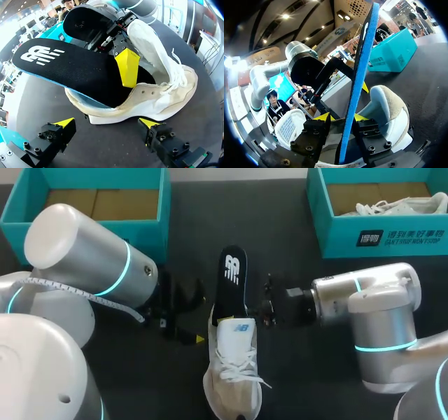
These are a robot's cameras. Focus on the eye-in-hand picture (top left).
I want to know how far the insole located at (70, 64) is from the camera.
7.3 cm

I want to know how far the shoe located at (156, 101) is from the camera.
12.4 cm

I want to know how far point (148, 118) is from the camera.
15.7 cm

I want to know how far point (73, 48) is from the camera.
8.2 cm

I want to know how far point (164, 125) is from the camera.
7.0 cm

I want to know how far point (93, 55) is from the camera.
9.4 cm

I'd like the distance from the camera to point (140, 87).
10.4 cm

